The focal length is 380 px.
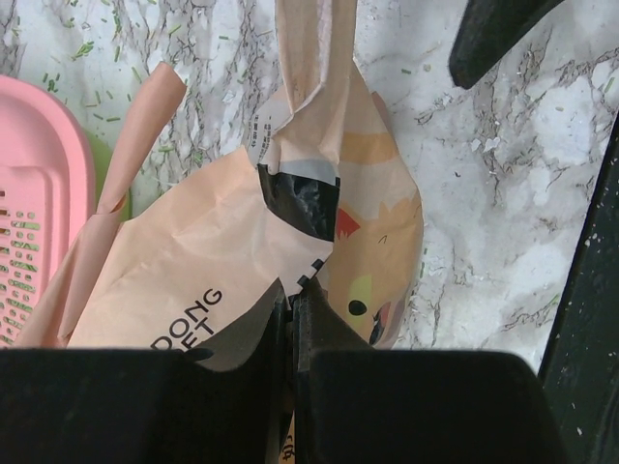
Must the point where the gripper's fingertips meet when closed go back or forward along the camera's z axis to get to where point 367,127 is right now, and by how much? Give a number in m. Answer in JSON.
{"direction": "forward", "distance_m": 0.022}

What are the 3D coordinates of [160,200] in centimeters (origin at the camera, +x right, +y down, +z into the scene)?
(-6.1, -1.5, 15.0)

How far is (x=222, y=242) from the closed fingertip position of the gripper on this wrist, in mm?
33

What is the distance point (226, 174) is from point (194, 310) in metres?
0.059

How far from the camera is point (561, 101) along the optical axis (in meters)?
0.257

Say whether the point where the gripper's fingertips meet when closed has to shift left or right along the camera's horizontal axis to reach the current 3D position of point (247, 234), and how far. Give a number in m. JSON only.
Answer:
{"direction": "left", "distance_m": 0.020}

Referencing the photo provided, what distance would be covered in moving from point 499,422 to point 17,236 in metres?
0.289

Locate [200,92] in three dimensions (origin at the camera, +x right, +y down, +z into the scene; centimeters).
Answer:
(-9.1, -11.7, 30.4)

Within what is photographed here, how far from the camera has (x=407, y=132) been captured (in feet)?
0.909

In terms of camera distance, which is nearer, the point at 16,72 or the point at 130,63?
the point at 130,63

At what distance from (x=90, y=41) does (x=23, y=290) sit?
0.217m

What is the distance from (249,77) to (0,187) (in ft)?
0.605

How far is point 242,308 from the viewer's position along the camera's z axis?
0.474 feet

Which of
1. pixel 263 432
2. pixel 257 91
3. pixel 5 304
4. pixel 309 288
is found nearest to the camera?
pixel 263 432

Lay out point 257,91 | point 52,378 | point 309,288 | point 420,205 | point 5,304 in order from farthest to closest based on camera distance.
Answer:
point 257,91 → point 5,304 → point 420,205 → point 309,288 → point 52,378

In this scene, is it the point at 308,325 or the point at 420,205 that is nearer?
the point at 308,325

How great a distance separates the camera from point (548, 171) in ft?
0.858

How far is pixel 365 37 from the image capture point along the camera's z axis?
0.278 metres

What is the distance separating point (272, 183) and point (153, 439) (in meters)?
0.099

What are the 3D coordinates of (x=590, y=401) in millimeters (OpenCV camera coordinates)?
(196, 116, 265)

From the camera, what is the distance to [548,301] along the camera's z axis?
0.266 m

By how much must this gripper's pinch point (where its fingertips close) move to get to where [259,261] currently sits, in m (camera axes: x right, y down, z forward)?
(-0.014, -0.009, 0.003)

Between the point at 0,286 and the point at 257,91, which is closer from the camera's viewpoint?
the point at 0,286

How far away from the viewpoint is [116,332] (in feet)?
0.436

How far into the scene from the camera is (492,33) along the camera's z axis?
0.091m

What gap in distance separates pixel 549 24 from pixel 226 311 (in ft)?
0.930

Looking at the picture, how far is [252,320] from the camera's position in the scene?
9.6 cm
